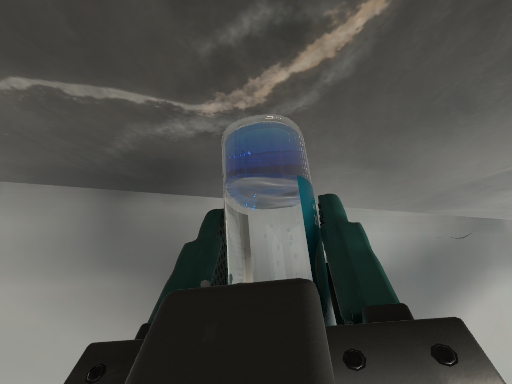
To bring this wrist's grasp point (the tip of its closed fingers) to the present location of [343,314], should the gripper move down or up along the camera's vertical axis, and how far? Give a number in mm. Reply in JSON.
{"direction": "down", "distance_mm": 19}

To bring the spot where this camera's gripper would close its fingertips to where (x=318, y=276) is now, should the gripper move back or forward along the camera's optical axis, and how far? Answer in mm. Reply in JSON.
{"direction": "back", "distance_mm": 43}

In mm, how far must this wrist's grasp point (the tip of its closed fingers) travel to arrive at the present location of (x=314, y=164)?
81

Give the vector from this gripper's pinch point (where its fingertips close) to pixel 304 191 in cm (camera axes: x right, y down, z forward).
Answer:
(1.2, -1.8, -3.1)

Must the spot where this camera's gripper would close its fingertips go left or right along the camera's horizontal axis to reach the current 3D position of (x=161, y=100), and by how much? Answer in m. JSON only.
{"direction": "left", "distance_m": 0.055}

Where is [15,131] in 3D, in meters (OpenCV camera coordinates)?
(-0.126, -0.032, 0.146)

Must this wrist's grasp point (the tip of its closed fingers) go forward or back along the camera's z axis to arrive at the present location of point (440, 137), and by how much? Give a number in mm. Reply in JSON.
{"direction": "forward", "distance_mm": 37}

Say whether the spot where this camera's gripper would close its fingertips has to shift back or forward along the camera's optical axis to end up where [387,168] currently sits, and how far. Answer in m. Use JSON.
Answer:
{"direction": "forward", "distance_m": 0.083}

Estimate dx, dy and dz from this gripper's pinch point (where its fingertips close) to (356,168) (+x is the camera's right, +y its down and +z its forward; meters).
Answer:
(0.074, -0.037, 0.077)

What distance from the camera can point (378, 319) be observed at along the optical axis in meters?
0.075

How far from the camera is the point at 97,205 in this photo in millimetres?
260

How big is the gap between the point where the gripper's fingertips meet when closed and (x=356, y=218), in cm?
29.1

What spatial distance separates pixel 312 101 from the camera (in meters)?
0.144

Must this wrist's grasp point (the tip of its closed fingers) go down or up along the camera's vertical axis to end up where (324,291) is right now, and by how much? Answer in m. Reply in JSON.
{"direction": "down", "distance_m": 0.024}

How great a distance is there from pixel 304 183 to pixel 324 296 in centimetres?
4.9

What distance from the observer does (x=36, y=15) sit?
0.090 m

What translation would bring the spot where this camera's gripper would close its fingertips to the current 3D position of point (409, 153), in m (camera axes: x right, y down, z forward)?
(0.108, -0.047, 0.058)

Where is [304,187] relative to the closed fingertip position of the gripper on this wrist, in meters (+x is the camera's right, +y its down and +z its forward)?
(0.012, -0.019, -0.030)
